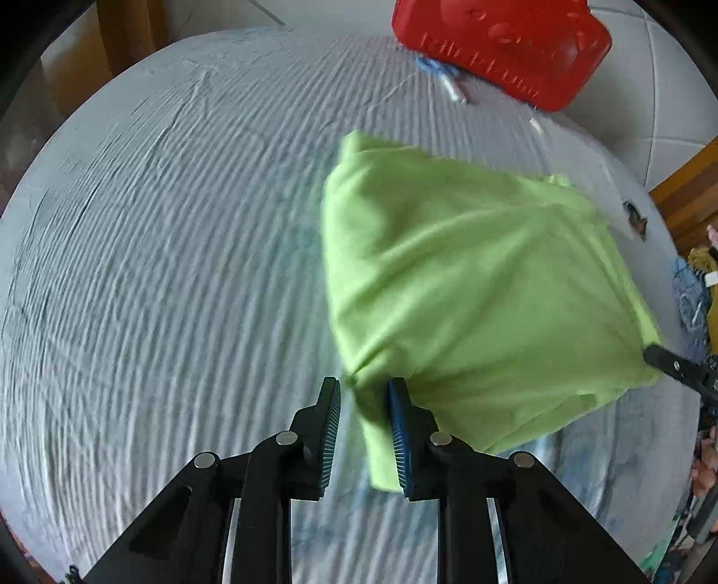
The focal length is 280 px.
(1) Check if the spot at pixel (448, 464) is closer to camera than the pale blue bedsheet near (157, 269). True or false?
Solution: True
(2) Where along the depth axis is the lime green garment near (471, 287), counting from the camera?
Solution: 13 cm
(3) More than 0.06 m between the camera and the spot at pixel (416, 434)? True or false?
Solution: True
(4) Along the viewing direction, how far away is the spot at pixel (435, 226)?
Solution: 14 cm
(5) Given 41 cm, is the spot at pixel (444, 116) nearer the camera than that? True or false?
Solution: True
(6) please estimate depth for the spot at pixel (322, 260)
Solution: 14 cm
